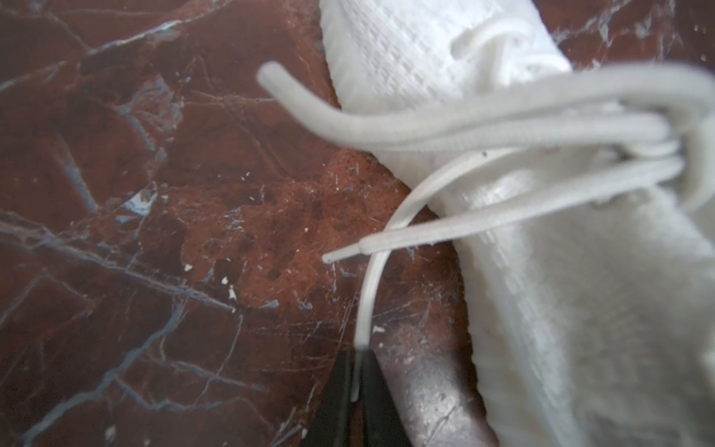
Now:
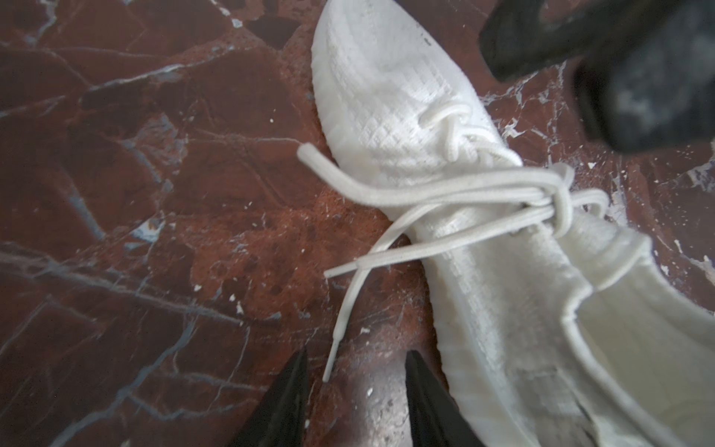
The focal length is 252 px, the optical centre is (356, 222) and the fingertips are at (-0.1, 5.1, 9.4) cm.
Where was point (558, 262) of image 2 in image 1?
[694, 251]
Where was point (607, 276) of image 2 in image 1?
out of view
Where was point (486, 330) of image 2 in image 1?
[546, 349]
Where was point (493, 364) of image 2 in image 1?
[554, 398]
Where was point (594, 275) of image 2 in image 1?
out of view
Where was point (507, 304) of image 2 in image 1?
[582, 314]
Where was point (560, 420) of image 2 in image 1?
out of view
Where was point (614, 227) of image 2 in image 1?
out of view
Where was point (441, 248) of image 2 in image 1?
[477, 225]
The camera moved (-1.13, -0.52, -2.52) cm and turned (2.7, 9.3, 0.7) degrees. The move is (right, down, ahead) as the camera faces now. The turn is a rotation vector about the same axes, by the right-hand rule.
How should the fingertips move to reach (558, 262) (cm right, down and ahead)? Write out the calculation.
Same point in image 1: (694, 251)
Lens distortion: small
Corrected for the turn = (694, 251) rotated by (-2.7, -9.3, -0.7) degrees = (601, 254)
Shift in x = 601 − 558 = 43 px
Pixels from centre = 601 − 356 = 245 px
Depth = (focal length × move right − pixels from centre × move ahead) / shift = (252 × (-1.13) − 245 × (-2.52)) / 43 = (-284.76 − (-617.4)) / 43 = 332.64 / 43 = 7.7 cm
Right of the camera = (x − centre x) × depth / focal length = (558 − 356) × 7.7 / 252 = 6.2 cm
Down from the camera = (y − centre y) × depth / focal length = (262 − 222) × 7.7 / 252 = 1.2 cm
Offset = (right, down, depth) − fingertips = (6.2, 1.2, 7.7) − (-0.1, 5.1, 9.4) = (6.3, -3.9, -1.7) cm
Between the fingers? no
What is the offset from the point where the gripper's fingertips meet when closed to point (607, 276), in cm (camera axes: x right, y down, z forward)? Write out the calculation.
Same point in image 1: out of view, so can't triangulate
Depth ≈ 8.6 cm
Right of the camera = (x − centre x) × depth / focal length = (607 − 356) × 8.6 / 252 = 8.6 cm
Down from the camera = (y − centre y) × depth / focal length = (276 − 222) × 8.6 / 252 = 1.8 cm
Offset = (right, down, depth) − fingertips = (8.6, 1.8, 8.6) − (-0.1, 5.1, 9.4) = (8.7, -3.3, -0.8) cm
Between the fingers? no
